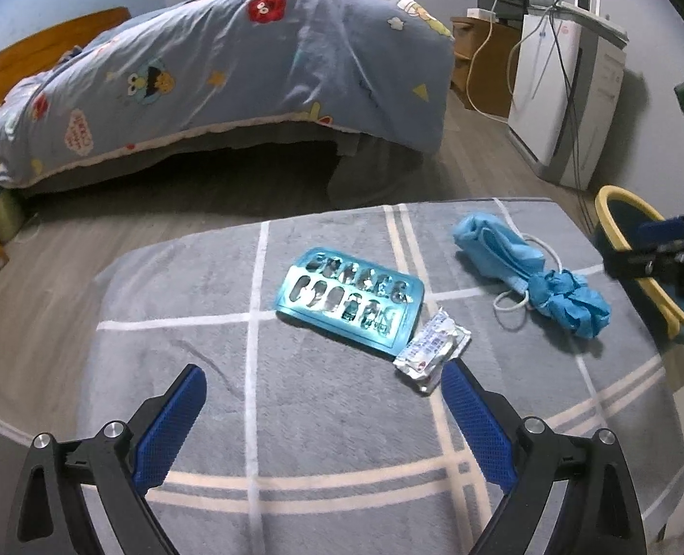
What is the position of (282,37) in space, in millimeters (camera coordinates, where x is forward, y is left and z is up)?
(410, 102, 446)

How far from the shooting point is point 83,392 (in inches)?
6.13

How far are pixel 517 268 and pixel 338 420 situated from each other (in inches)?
6.93

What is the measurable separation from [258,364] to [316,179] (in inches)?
25.08

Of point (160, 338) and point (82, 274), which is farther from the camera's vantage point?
point (82, 274)

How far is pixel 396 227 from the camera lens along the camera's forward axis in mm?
268

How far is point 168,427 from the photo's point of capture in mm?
70

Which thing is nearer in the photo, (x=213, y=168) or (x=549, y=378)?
(x=549, y=378)

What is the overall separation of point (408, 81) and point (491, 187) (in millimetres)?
440

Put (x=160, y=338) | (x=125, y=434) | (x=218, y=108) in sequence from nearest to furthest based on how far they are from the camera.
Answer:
(x=125, y=434) < (x=160, y=338) < (x=218, y=108)

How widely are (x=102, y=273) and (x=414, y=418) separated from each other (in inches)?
13.28

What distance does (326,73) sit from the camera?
16.99 inches

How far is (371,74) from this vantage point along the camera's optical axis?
43.2cm

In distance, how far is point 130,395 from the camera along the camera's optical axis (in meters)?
0.162

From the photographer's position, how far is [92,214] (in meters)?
0.709

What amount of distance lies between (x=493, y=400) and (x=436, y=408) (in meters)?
0.098

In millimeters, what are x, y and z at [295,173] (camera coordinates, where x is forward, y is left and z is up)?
(765, 122, 282)

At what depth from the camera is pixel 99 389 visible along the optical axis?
0.523 feet

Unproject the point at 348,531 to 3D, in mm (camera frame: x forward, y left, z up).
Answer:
(119, -6, -138)

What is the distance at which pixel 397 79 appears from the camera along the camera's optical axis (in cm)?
43.6

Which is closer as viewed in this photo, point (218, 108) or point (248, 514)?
point (248, 514)

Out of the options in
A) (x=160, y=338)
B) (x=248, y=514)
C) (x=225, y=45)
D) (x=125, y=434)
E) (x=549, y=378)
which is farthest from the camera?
(x=225, y=45)

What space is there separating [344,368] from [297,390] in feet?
0.109
